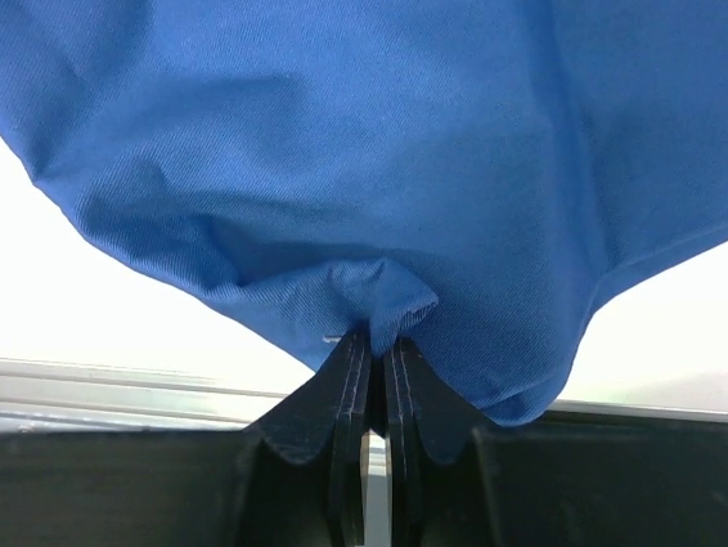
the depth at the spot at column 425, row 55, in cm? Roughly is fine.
Approx. 14 cm
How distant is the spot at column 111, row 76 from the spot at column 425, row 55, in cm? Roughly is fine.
Approx. 9 cm
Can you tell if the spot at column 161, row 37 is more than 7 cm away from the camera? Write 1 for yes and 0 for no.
1
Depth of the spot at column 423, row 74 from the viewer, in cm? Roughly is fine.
Approx. 14 cm
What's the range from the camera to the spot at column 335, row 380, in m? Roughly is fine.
Approx. 0.10 m
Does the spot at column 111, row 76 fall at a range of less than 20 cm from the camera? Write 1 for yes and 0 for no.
1
